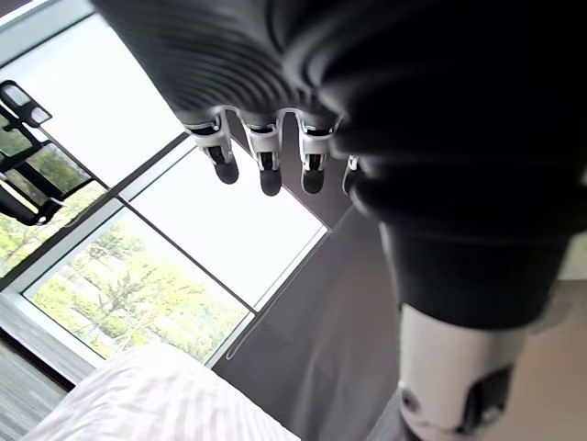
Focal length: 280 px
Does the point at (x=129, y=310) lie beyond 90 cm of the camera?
Yes.
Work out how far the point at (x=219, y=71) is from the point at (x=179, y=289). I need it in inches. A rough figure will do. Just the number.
86
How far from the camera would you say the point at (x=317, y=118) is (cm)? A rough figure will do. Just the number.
12
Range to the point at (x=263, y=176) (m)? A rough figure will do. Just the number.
0.19
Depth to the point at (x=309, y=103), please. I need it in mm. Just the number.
98
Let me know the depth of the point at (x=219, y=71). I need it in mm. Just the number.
83
